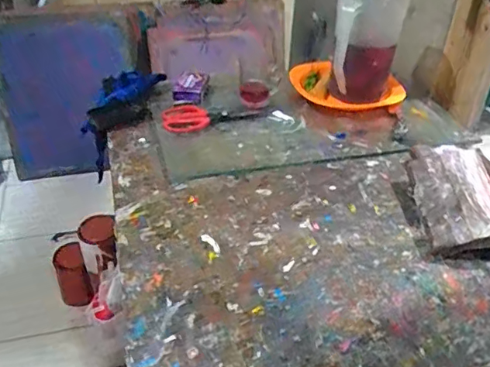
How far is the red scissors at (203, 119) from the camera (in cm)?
94.3
